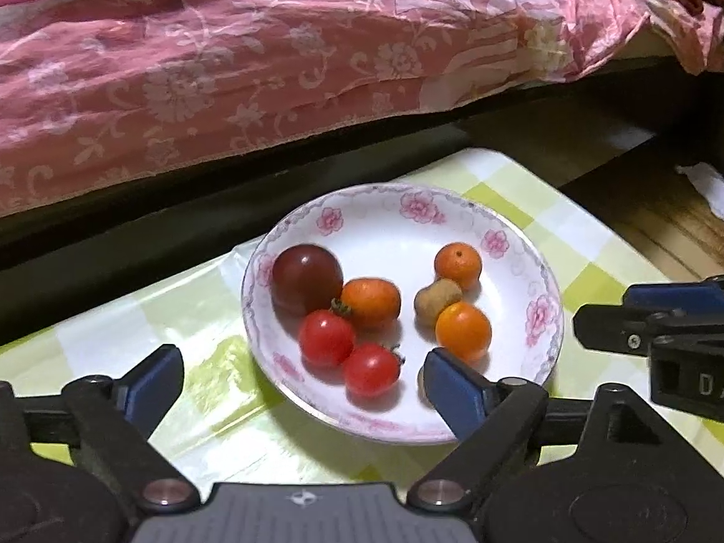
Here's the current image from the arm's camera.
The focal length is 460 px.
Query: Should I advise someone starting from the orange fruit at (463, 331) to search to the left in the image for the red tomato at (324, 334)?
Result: yes
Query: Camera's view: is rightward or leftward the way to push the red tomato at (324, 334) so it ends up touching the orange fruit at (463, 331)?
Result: rightward
